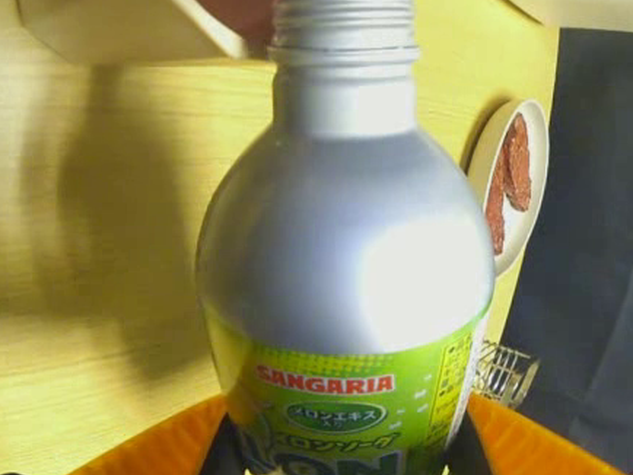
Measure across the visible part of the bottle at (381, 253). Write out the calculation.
Real size ≈ 5.9 cm
Edge pixels: (200, 302), (486, 226)
Size in pixels = √((486 - 200)² + (302 - 226)²) = 296 px
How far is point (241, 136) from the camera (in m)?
0.24
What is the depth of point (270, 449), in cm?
10.0
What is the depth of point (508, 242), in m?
0.50
